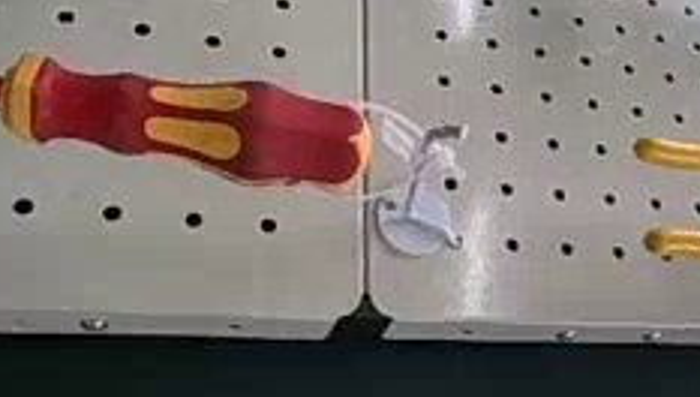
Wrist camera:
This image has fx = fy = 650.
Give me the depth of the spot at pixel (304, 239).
Approx. 0.279 m
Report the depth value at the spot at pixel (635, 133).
Approx. 0.342 m
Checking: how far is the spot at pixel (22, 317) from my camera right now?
Approx. 0.253 m
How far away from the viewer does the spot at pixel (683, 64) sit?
Approx. 0.374 m
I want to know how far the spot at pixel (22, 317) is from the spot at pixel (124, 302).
Approx. 0.034 m
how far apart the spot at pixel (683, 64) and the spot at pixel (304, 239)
Approx. 0.262 m
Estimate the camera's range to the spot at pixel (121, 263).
Approx. 0.261 m
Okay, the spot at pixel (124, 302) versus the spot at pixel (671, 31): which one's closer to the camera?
The spot at pixel (124, 302)
